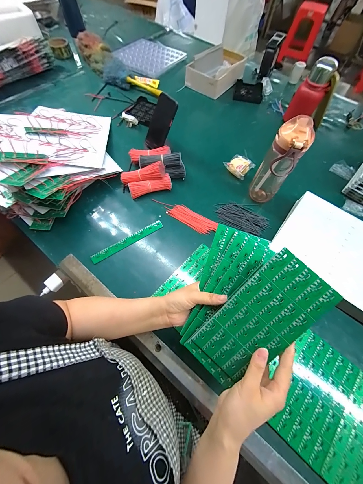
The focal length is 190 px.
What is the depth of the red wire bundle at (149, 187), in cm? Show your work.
Edges: (129, 191), (171, 181)
Real size ≈ 12.3 cm
Size in pixels = √((171 - 129)² + (191 - 181)²) = 43 px
Distance = focal length × real size / size in pixels = 190 × 12.3 / 43 = 54.3 cm
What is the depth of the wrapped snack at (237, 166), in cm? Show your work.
Edges: (223, 162), (243, 179)
Real size ≈ 8.3 cm
Size in pixels = √((243 - 223)² + (179 - 162)²) = 26 px
Distance = focal length × real size / size in pixels = 190 × 8.3 / 26 = 60.7 cm
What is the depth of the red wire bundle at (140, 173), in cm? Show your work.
Edges: (121, 181), (164, 167)
Real size ≈ 12.8 cm
Size in pixels = √((164 - 121)² + (181 - 167)²) = 45 px
Distance = focal length × real size / size in pixels = 190 × 12.8 / 45 = 54.0 cm
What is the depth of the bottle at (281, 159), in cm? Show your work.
Edges: (311, 117), (251, 199)
Real size ≈ 24.9 cm
Size in pixels = √((311 - 251)² + (199 - 117)²) = 102 px
Distance = focal length × real size / size in pixels = 190 × 24.9 / 102 = 46.4 cm
